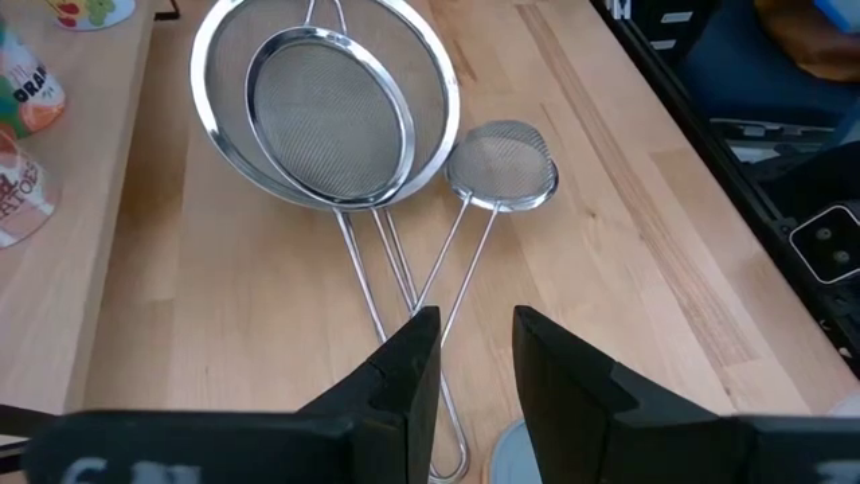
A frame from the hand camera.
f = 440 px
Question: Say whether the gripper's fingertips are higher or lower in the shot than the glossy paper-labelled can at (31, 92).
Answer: lower

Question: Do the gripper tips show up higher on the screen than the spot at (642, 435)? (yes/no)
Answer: yes

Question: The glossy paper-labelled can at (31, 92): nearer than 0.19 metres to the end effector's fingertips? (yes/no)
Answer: no

